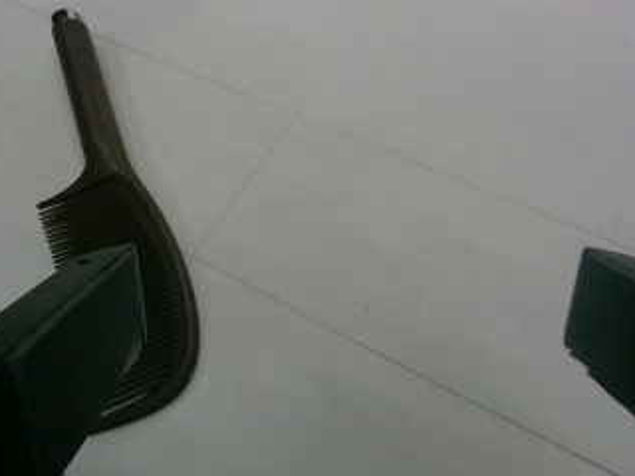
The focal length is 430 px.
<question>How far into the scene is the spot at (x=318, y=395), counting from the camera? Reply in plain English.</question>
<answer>The spot at (x=318, y=395) is at a depth of 6.5 in.</answer>
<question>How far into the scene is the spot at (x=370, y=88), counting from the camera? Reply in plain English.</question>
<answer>The spot at (x=370, y=88) is at a depth of 9.2 in.</answer>
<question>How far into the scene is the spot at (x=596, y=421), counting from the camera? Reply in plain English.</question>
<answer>The spot at (x=596, y=421) is at a depth of 6.3 in.</answer>
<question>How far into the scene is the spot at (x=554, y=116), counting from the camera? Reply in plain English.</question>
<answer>The spot at (x=554, y=116) is at a depth of 8.8 in.</answer>
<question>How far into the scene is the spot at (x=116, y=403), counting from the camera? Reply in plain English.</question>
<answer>The spot at (x=116, y=403) is at a depth of 6.4 in.</answer>
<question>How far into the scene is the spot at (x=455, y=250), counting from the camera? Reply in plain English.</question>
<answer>The spot at (x=455, y=250) is at a depth of 7.5 in.</answer>
